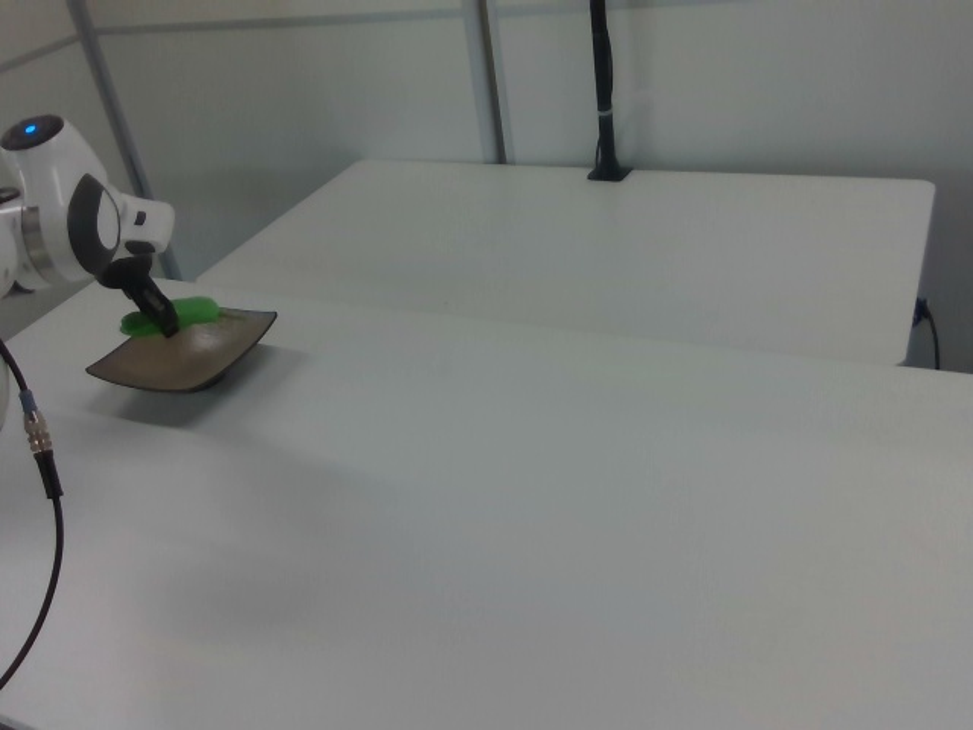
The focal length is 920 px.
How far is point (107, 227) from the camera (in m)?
1.003
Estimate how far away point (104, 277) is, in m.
1.144
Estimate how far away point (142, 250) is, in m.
1.107
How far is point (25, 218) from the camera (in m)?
0.963
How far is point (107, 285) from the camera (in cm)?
115.9
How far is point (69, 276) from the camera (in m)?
0.989
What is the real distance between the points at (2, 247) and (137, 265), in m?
0.399
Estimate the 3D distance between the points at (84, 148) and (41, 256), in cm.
13.8
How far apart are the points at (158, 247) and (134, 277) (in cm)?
7.9
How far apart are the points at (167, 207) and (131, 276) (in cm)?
10.1
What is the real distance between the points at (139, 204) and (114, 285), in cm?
11.1
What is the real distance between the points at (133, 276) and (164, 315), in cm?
7.1
